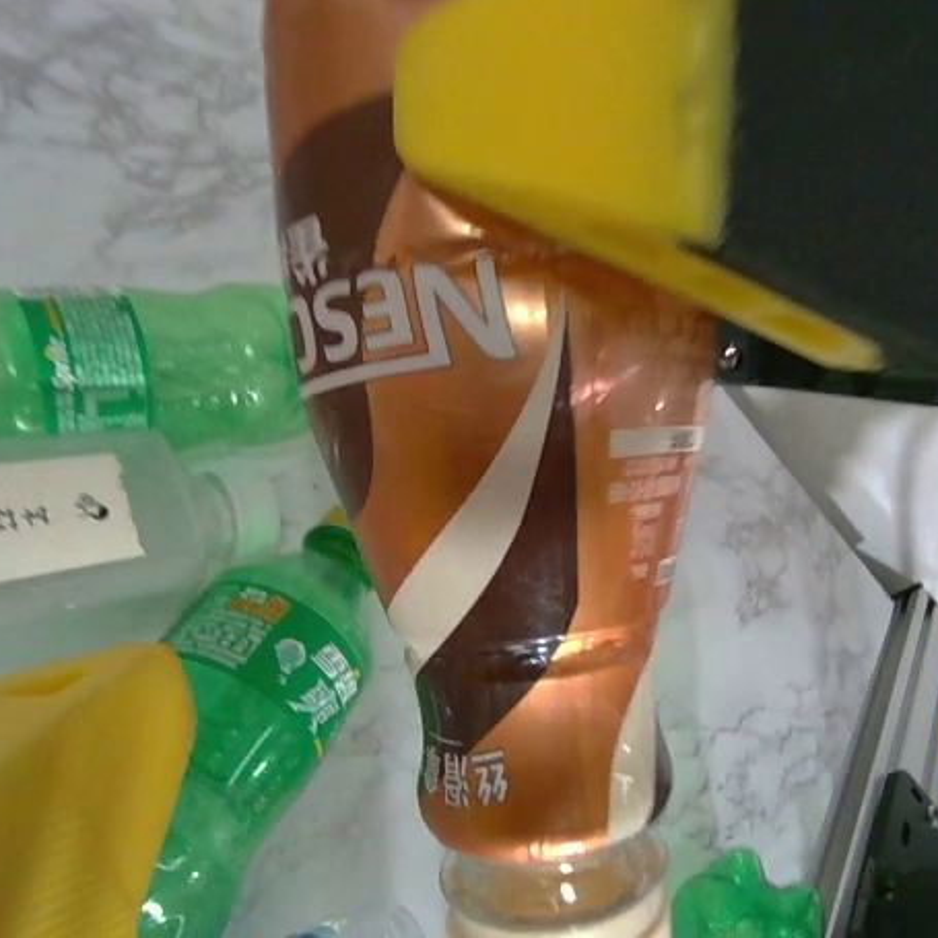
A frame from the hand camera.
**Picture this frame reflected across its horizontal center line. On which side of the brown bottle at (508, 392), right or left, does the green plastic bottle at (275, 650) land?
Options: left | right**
left

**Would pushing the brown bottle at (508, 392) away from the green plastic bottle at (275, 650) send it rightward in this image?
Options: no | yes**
yes

